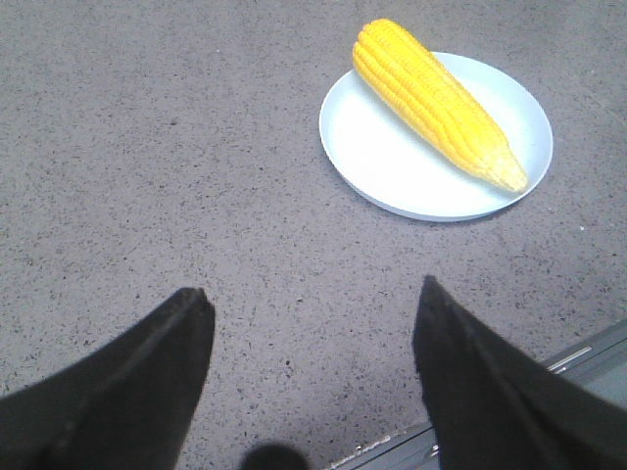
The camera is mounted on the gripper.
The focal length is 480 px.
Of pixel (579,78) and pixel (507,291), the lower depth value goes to pixel (507,291).
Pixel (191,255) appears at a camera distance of 0.340 metres.
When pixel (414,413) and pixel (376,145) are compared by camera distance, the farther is pixel (376,145).
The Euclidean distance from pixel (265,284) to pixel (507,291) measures 0.163 metres.
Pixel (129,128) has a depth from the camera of 0.411 metres.
